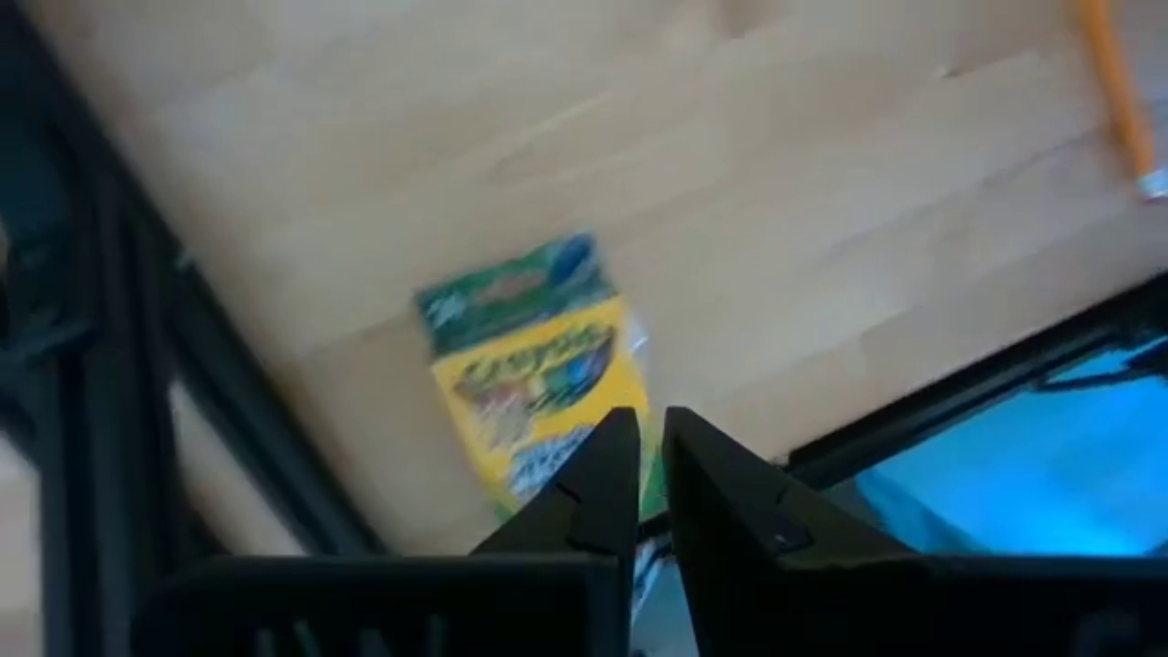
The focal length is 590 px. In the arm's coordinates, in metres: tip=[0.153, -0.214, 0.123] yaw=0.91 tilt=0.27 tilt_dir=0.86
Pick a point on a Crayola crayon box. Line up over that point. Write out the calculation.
Crayola crayon box: at (537, 340)
Where the gripper would land: (523, 267)
Offset right in the image ≈ 0.000 m
Offset up in the image ≈ -0.020 m
Image right, in the arm's axes = (cos(yaw), sin(yaw)) = (cos(0.91), sin(0.91)) = (0.614, 0.790)
Image up, in the arm's axes = (-sin(yaw), cos(yaw)) = (-0.790, 0.614)
Move = offset right × image right + offset up × image up = 0.000 × (0.614, 0.790) + (-0.020) × (-0.790, 0.614) = (0.016, -0.012) m
Target = tip + move = (0.153, -0.214) + (0.016, -0.012) = (0.169, -0.226) m
Distance to move = √(0.016² + (-0.012)²) = 0.02000 m
Already lined up (within 0.02 m)? 0.02000 ≥ 0.02, so no
